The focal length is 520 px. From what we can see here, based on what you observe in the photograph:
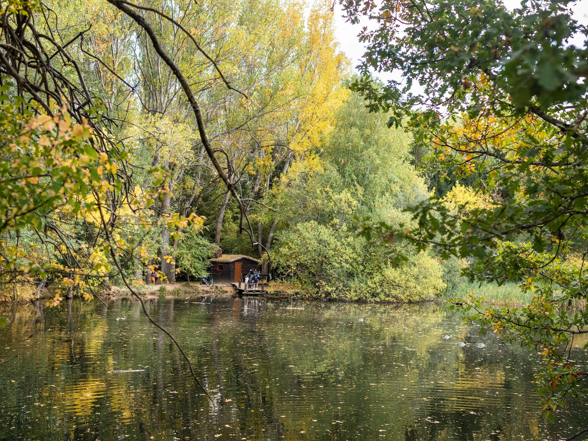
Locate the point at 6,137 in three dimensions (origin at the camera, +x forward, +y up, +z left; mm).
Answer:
(2860, 455, 1578)

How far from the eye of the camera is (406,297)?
2561 cm

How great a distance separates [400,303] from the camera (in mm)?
25425

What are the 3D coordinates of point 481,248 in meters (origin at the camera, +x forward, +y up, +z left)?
(2.52, -0.13, -0.91)

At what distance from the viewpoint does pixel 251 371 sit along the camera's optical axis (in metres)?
9.75

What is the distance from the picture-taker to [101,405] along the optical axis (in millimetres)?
7338

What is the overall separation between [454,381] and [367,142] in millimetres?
20539

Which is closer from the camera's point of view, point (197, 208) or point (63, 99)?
point (63, 99)

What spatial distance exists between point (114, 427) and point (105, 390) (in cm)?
171

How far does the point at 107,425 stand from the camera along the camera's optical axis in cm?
656

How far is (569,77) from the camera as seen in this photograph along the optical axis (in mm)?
1332

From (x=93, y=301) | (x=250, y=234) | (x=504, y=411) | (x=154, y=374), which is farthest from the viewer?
(x=93, y=301)

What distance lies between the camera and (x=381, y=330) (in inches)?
621

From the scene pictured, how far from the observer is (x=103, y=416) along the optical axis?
6.86 metres

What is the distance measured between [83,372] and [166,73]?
18.7 metres

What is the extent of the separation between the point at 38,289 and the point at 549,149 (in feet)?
37.5

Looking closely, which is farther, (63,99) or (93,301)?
(93,301)

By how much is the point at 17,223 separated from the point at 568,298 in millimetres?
4610

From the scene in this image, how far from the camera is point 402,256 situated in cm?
277

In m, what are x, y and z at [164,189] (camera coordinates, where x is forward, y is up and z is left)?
(3.15, 0.19, 0.78)

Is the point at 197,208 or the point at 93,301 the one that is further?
the point at 197,208

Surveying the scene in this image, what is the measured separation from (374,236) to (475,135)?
2.74 meters

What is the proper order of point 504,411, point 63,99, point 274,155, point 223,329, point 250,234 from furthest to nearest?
1. point 274,155
2. point 223,329
3. point 504,411
4. point 63,99
5. point 250,234
